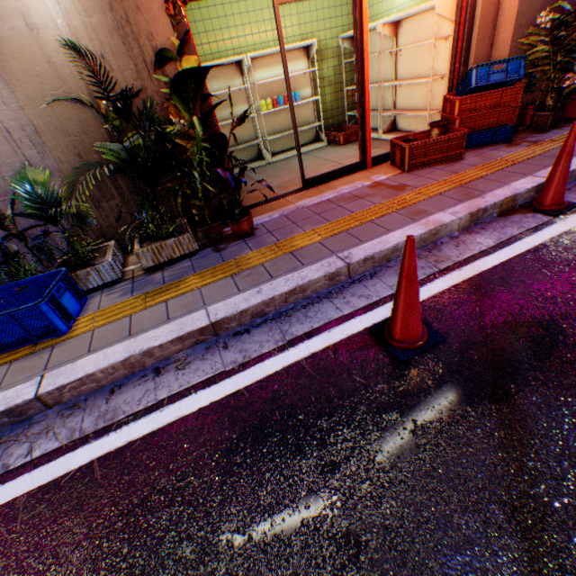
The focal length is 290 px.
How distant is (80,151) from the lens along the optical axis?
10.7ft

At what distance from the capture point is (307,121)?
22.8 ft

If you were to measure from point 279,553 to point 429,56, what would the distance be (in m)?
7.05

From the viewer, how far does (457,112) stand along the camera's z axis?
443 centimetres

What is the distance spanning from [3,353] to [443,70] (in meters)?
7.30

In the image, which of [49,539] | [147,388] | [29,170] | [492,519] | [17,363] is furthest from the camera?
[29,170]

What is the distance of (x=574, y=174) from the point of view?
3.50m

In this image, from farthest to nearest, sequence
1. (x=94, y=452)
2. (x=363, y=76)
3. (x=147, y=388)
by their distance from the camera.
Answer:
(x=363, y=76)
(x=147, y=388)
(x=94, y=452)

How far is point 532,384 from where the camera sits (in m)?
1.74

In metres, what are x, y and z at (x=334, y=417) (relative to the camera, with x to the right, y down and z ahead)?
(0.29, 0.81, 1.82)

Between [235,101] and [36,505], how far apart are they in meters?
6.93

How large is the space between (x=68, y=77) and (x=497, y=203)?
4.74 metres

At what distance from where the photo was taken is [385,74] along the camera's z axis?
616 centimetres

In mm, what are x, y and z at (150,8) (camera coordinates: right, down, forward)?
(-1402, -2854, 2941)

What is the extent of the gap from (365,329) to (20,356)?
3.07 meters

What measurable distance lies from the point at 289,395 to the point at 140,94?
3580 millimetres

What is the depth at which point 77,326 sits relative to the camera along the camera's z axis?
9.24ft

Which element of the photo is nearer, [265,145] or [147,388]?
[147,388]

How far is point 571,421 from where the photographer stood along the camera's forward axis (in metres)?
1.55

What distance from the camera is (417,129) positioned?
5.96m

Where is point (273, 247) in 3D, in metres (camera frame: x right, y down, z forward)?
(-0.17, -0.46, 3.30)

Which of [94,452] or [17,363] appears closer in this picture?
[94,452]

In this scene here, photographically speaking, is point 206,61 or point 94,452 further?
point 206,61
